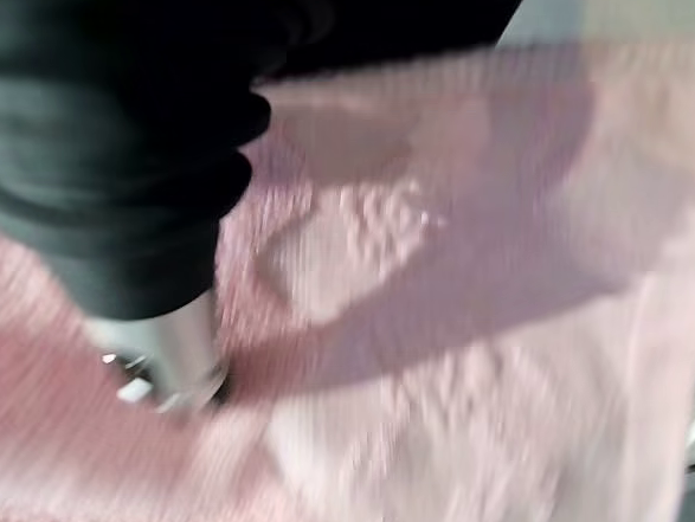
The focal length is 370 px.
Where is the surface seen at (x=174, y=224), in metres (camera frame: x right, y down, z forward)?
(-0.028, -0.006, 0.059)

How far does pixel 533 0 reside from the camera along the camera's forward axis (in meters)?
0.156

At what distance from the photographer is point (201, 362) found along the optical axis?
83 mm

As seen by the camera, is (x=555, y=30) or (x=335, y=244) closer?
(x=335, y=244)

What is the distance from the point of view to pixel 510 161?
0.117 meters

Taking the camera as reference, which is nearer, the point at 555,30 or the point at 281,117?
the point at 281,117

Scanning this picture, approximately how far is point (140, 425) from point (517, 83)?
150mm

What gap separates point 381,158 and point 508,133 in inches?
1.55

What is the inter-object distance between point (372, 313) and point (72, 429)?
0.089m

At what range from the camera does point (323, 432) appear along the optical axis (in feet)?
0.350

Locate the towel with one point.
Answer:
(462,324)

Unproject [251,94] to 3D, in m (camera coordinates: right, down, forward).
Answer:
(-0.016, -0.028, 0.063)

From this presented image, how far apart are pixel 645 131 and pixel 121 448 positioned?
18.0 cm

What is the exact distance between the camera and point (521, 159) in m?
0.117

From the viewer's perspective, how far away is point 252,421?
0.114 metres

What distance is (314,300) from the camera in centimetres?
11.1

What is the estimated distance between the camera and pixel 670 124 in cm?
11.6

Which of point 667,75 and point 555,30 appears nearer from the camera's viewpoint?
point 667,75
